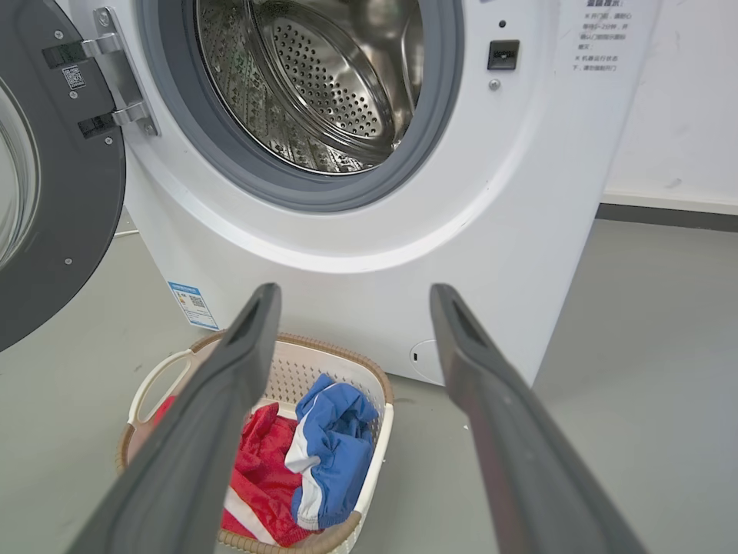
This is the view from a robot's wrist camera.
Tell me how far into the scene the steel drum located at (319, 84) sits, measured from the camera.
0.73 m

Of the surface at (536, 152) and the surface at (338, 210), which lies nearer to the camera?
The surface at (536, 152)

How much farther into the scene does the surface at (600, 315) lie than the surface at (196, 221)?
0.21 m

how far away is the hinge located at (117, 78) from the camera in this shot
0.42 m

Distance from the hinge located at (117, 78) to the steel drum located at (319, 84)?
0.40 m

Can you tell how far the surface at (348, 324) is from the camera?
0.56 m

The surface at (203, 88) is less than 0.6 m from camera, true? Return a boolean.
True

